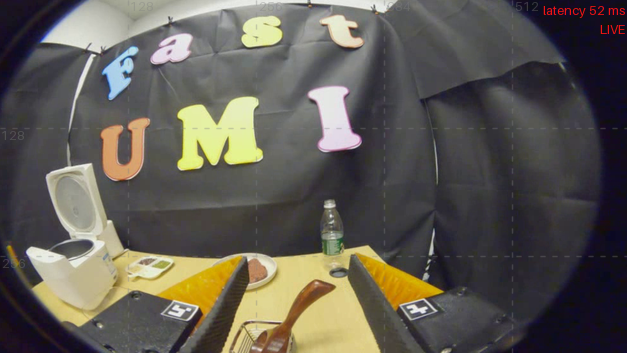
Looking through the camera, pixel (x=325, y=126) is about 30.5 inches away.
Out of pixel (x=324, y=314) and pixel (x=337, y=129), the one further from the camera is pixel (x=337, y=129).
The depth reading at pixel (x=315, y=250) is 31.1 inches.
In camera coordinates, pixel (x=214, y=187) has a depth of 29.0 inches.
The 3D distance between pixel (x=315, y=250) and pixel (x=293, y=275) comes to 10.8 inches.
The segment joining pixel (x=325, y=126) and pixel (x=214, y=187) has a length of 20.3 inches.
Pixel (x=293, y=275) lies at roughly 20.6 inches from the camera.
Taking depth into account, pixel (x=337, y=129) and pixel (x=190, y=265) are 31.2 inches apart.
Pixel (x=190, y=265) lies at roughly 21.4 inches from the camera.
